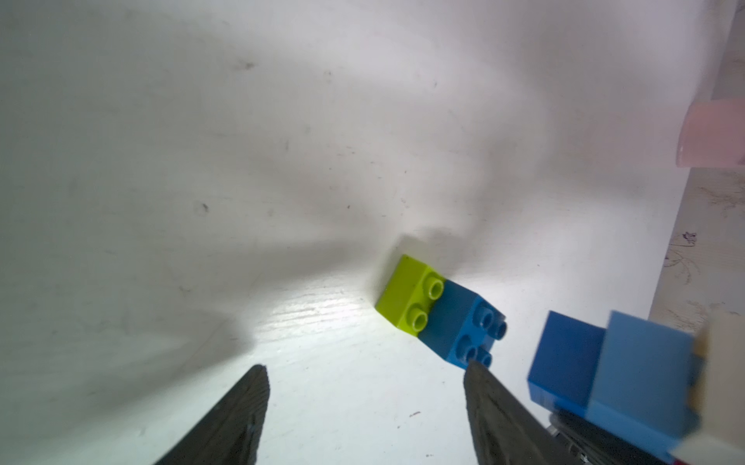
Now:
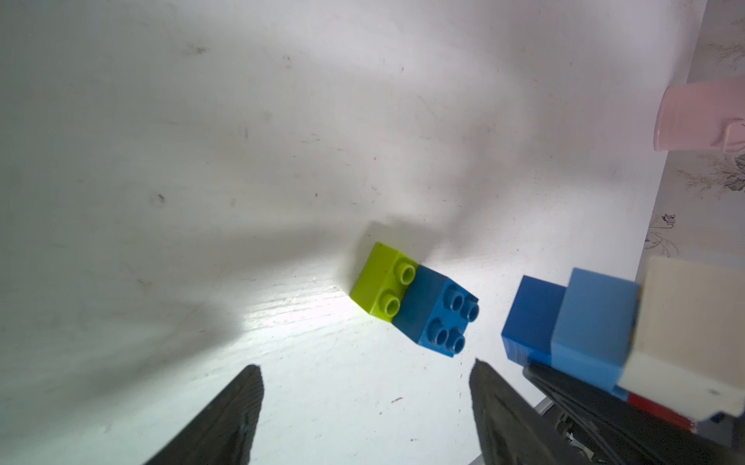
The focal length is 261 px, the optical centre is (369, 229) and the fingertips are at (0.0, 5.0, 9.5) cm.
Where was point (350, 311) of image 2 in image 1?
[375, 323]
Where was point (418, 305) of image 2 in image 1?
[446, 321]
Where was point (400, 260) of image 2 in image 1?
[429, 274]
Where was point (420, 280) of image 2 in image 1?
[448, 295]
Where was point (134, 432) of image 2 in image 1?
[166, 436]
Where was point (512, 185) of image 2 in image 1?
[535, 200]
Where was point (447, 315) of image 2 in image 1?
[475, 332]
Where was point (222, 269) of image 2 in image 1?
[256, 278]
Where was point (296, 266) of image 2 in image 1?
[326, 277]
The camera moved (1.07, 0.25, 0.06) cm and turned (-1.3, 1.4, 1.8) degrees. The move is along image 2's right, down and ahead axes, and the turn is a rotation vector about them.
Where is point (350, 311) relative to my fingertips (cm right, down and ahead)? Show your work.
In image 1: (375, 323)
Lens distortion: small
With the camera's turn undone = (375, 323) rotated by (1.3, -1.4, -1.8) degrees = (371, 316)
Parallax in x = 371 - 350 = 21 px
Pixels from centre = 371 - 369 = 2 px
Depth = (focal length · move right - pixels from centre · move ahead) / parallax = (261 · 1.07 - 2 · 0.06) / 21 = (279.27 - 0.12) / 21 = 279.15 / 21 = 13.3 cm
Right of the camera ≈ -0.9 cm
Down from the camera ≈ 3.9 cm
From the fingertips = (right, down, depth) - fingertips = (-0.9, 3.9, 13.3) - (0.0, 5.0, 9.5) = (-0.9, -1.1, 3.8) cm
If I closed now, would that point be between the fingertips? no
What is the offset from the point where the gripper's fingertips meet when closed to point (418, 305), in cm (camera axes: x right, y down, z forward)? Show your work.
In image 1: (446, 321)
Lens distortion: small
With the camera's turn undone = (446, 321) rotated by (1.3, -1.4, -1.8) degrees = (441, 311)
Parallax in x = 441 - 418 = 23 px
Pixels from centre = 441 - 369 = 72 px
Depth = (focal length · move right - pixels from centre · move ahead) / parallax = (261 · 1.07 - 72 · 0.06) / 23 = (279.27 - 4.32) / 23 = 274.95 / 23 = 12.0 cm
Right of the camera ≈ 2.3 cm
Down from the camera ≈ 3.3 cm
From the fingertips = (right, down, depth) - fingertips = (2.3, 3.3, 12.0) - (0.0, 5.0, 9.5) = (2.3, -1.7, 2.5) cm
If I closed now, would that point be between the fingertips? no
